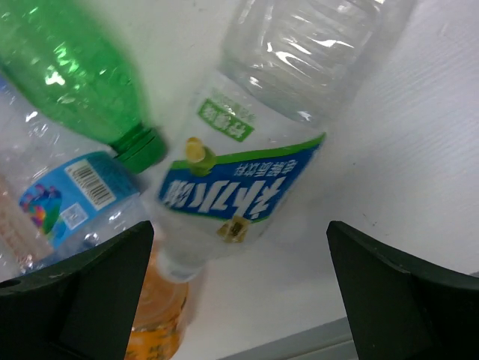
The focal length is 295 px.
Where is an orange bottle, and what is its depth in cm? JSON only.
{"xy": [157, 322], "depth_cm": 19.1}
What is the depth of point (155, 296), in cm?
20.1
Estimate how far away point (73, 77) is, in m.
0.17
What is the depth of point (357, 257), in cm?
11.0
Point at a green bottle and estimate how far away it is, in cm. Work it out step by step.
Location: (68, 75)
Opposite edges: (44, 114), (115, 46)
Size in pixels = sqrt((115 - 44)^2 + (114 - 46)^2) = 98 px
True size ≈ 6.0 cm
Depth = focal length * true size / size in pixels = 295 * 6.0 / 98 = 18.1 cm
